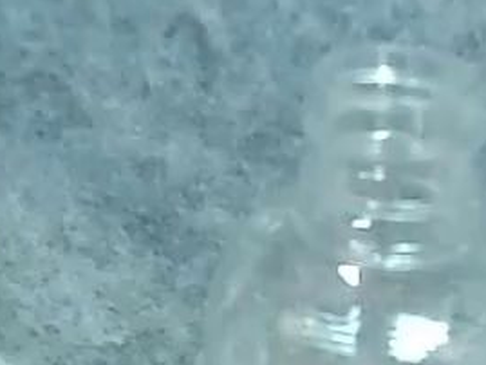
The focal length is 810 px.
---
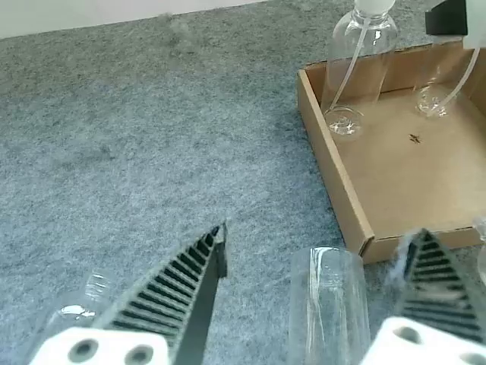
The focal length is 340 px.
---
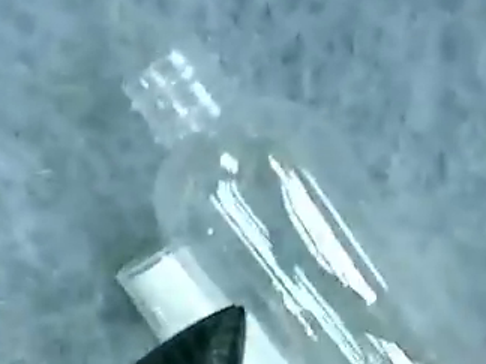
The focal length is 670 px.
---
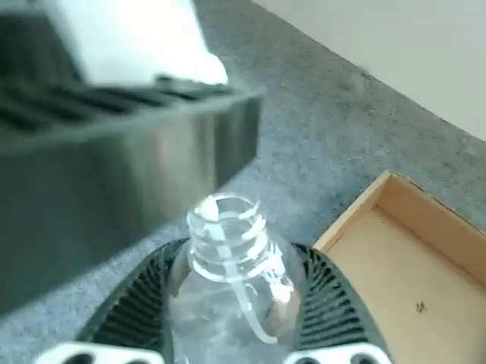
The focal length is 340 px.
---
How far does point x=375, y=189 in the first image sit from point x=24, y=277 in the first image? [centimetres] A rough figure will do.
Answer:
approx. 7 centimeters
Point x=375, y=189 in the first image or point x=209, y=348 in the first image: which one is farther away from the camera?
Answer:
point x=209, y=348 in the first image
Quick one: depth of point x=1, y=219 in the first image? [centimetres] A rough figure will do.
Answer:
approx. 14 centimeters
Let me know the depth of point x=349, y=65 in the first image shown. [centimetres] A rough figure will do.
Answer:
approx. 12 centimeters
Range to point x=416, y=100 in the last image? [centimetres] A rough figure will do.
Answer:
approx. 42 centimeters
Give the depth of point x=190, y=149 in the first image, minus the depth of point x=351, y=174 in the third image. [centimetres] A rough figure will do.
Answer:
-3 centimeters
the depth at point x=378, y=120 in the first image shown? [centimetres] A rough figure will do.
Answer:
approx. 11 centimeters
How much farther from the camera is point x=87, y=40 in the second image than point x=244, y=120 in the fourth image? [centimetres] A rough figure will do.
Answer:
30 centimeters
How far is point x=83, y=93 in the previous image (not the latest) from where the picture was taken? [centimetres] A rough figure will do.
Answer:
approx. 15 centimeters
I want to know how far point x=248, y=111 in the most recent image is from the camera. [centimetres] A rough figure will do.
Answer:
approx. 8 centimeters
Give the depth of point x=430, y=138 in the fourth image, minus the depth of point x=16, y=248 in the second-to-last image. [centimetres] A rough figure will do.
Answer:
22 centimeters
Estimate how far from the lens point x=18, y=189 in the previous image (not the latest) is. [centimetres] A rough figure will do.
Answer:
approx. 16 centimeters
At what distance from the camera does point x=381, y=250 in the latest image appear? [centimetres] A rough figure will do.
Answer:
approx. 28 centimeters
